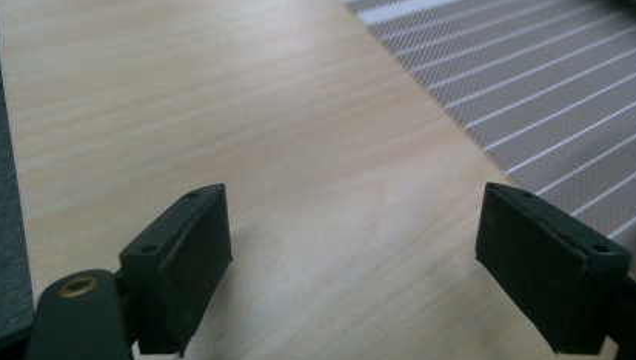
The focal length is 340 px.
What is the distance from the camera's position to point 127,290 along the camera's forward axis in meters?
0.06

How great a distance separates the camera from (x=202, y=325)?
0.10 m

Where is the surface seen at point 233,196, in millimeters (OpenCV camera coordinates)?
(-30, 6, 120)

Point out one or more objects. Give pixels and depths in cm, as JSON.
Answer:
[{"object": "striped placemat", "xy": [548, 90], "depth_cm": 16.0}]

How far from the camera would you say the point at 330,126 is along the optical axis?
13.9cm

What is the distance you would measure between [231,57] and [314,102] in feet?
0.15

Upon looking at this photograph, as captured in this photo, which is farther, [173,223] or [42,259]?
[42,259]

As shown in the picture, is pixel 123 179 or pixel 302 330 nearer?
pixel 302 330

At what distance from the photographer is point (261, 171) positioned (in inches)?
4.95

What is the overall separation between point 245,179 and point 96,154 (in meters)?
0.06

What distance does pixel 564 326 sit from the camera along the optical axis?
66 millimetres

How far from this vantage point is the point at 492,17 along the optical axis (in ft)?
0.61

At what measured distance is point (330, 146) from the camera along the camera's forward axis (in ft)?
0.44

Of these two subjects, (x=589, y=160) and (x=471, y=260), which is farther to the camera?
(x=589, y=160)

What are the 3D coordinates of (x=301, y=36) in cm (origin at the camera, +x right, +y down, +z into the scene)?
(-0.8, -7.2, 16.7)

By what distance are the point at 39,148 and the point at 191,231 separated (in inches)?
3.72

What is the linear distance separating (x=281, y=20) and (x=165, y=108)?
0.251ft

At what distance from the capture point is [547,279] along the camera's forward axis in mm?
70
